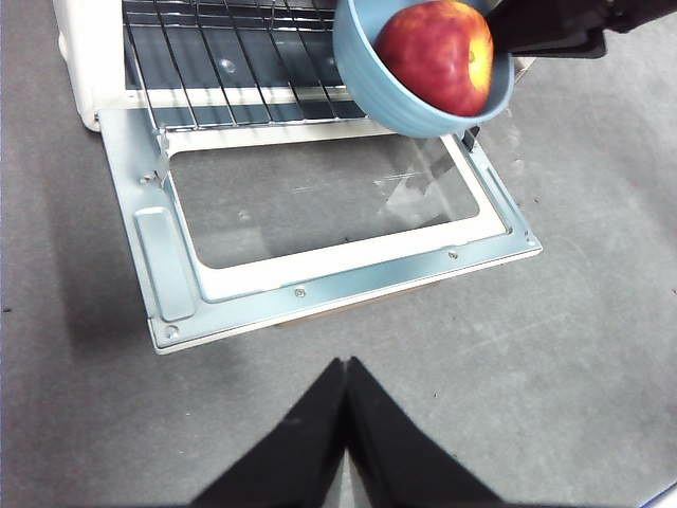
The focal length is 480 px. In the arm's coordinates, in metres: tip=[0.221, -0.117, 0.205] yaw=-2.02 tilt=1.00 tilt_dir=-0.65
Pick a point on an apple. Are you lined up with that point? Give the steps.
Apple: at (436, 55)
Spot straight below the gripper: (246, 494)
Error right in the picture ≈ 0.066 m
Error up in the picture ≈ 0.216 m
Picture right, in the arm's axes = (cos(yaw), sin(yaw)) = (cos(-2.02), sin(-2.02)) = (-0.434, -0.901)
Picture up, in the arm's axes = (-sin(yaw), cos(yaw)) = (0.901, -0.434)
Move = error right × picture right + error up × picture up = 0.066 × (-0.434, -0.901) + 0.216 × (0.901, -0.434) = (0.166, -0.153) m
Goal = tip + move = (0.221, -0.117) + (0.166, -0.153) = (0.387, -0.270) m
Distance to move = √(0.166² + (-0.153)²) = 0.226 m
Lined up (within 0.02 m)? 0.226 ≥ 0.02, so no
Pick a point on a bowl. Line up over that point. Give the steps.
Bowl: at (392, 102)
Spot straight below the gripper: (246, 494)
Error right in the picture ≈ 0.046 m
Error up in the picture ≈ 0.193 m
Picture right, in the arm's axes = (cos(yaw), sin(yaw)) = (cos(-2.02), sin(-2.02)) = (-0.434, -0.901)
Picture up, in the arm's axes = (-sin(yaw), cos(yaw)) = (0.901, -0.434)
Move = error right × picture right + error up × picture up = 0.046 × (-0.434, -0.901) + 0.193 × (0.901, -0.434) = (0.154, -0.125) m
Goal = tip + move = (0.221, -0.117) + (0.154, -0.125) = (0.375, -0.242) m
Distance to move = √(0.154² + (-0.125)²) = 0.198 m
Lined up before moving (within 0.02 m)? 0.198 ≥ 0.02, so no
